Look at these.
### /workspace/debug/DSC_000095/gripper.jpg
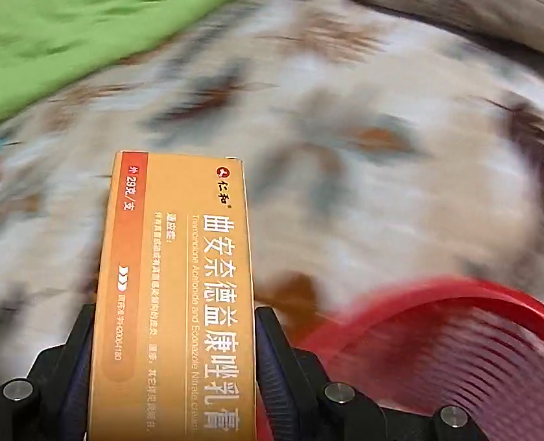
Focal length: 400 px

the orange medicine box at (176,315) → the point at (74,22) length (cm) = 70.2
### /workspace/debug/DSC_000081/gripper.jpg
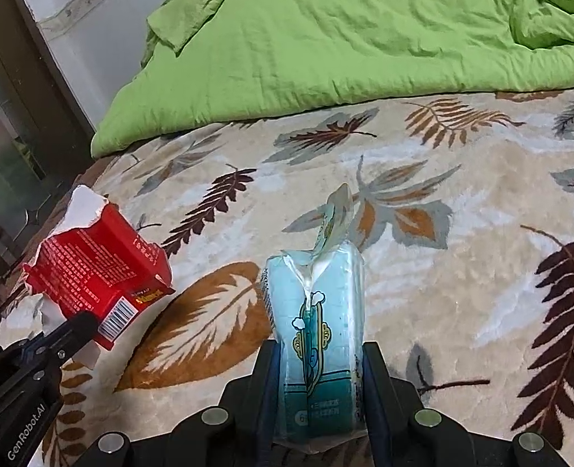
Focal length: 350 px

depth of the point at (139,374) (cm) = 24.7
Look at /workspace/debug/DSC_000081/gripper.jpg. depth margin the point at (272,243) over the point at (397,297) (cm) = 9.9
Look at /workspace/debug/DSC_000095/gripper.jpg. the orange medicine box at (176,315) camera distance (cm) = 10.4
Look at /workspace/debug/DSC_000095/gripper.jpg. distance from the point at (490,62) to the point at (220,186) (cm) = 35.7
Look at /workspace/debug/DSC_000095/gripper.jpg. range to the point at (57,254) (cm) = 31.0
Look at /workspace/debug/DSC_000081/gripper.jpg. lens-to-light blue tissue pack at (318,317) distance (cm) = 11.4
